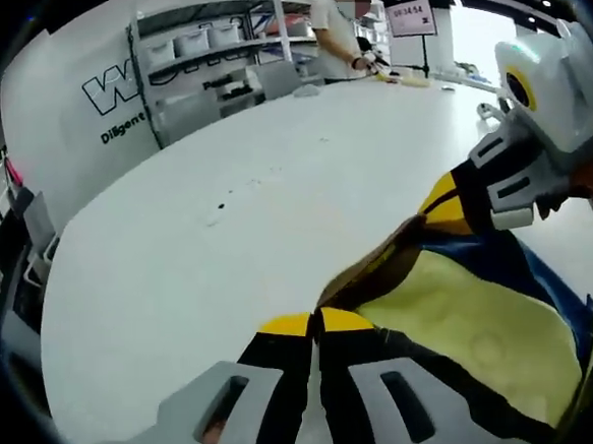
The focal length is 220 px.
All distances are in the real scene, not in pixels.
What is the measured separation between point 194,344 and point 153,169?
1.779ft

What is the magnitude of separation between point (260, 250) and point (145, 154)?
2.36 metres

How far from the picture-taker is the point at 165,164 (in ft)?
1.62

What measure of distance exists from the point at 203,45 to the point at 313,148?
193.0 cm

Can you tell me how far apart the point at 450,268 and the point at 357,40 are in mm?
1575

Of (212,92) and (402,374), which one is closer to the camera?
(402,374)

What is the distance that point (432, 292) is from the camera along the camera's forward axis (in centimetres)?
12.8

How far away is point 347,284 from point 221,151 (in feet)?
1.34

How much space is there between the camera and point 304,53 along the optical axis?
8.235 feet

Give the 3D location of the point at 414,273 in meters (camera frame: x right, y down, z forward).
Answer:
(0.087, 0.039, 0.140)

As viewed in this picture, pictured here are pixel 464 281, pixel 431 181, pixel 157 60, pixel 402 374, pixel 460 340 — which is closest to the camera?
pixel 402 374

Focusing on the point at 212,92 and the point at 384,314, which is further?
the point at 212,92

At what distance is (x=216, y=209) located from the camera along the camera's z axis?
0.27 m

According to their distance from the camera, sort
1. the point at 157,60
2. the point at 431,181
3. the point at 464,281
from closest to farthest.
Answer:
the point at 464,281 < the point at 431,181 < the point at 157,60

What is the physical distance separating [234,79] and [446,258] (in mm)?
2736

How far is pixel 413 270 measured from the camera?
142 millimetres

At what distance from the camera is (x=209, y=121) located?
1.49m

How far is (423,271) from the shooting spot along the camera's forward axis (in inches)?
5.43

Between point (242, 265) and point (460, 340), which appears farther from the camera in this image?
point (242, 265)

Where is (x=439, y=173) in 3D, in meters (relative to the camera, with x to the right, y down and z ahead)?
(0.196, -0.066, 0.243)

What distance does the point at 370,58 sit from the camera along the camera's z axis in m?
0.98

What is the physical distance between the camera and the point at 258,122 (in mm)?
581

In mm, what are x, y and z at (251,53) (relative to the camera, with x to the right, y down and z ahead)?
(-627, -2198, 2153)
